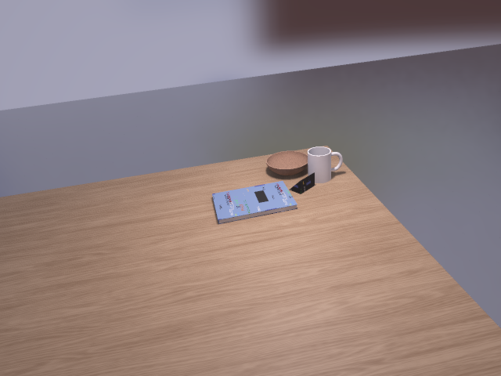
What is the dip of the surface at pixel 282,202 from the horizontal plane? 1 degree.
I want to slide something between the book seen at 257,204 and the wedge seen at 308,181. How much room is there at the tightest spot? 0.7 centimeters.
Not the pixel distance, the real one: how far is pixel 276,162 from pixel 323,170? 18.7 centimeters.
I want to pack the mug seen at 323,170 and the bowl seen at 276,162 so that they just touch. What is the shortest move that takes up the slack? 0.8 centimeters.
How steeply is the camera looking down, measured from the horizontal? 28 degrees.
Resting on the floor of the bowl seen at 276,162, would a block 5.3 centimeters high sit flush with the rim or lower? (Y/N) N.
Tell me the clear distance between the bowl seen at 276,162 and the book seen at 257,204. 3.0 centimeters.
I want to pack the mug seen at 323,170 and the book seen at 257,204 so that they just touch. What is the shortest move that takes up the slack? 7.9 centimeters.
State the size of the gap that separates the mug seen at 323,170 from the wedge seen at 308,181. 1.1 centimeters.
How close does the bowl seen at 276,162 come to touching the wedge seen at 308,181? 3.3 centimeters.
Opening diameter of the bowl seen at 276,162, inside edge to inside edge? 12.7 centimeters.
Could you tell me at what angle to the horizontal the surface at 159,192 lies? 0 degrees.
